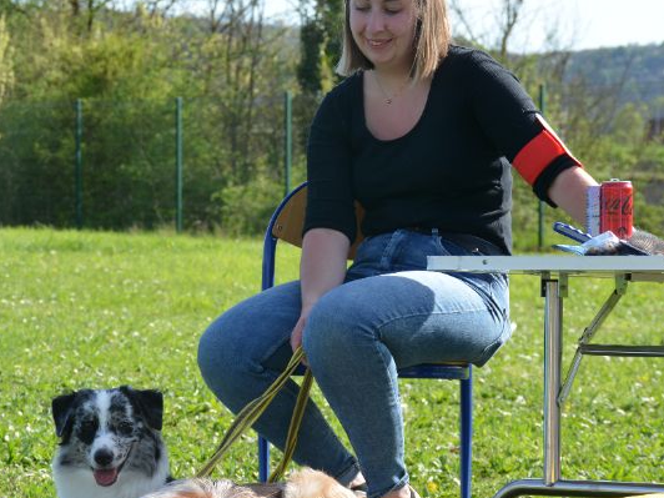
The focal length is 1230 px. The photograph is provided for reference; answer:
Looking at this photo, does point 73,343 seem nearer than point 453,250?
No

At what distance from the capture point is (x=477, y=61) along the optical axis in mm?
3951

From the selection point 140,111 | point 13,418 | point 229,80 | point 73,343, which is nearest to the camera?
point 13,418

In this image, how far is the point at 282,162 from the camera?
63.0ft

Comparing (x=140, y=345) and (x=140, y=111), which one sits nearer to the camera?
(x=140, y=345)

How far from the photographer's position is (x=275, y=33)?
26.3 m

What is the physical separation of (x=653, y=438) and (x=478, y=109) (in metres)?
2.65

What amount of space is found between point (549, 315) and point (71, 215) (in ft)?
61.0

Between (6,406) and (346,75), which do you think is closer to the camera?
(346,75)

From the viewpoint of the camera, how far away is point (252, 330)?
12.8ft

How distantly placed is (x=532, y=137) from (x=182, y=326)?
5726 mm

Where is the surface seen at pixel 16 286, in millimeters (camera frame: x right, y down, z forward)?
(-3060, 362, 11734)

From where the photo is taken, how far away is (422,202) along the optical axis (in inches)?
155

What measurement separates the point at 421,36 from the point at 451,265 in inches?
36.0

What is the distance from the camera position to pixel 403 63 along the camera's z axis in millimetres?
3981

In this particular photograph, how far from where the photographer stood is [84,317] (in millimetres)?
9569

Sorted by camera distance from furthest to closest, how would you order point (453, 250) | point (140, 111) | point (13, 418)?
point (140, 111) > point (13, 418) > point (453, 250)

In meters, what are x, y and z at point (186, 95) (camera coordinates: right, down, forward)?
(-2.65, -2.79, 22.26)

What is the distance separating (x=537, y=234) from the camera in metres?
18.0

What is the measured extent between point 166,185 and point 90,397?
660 inches

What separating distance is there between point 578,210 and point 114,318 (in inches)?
251

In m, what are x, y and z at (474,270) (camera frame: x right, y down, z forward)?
(0.39, 0.06, 3.35)

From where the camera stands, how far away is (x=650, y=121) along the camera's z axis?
20480 mm
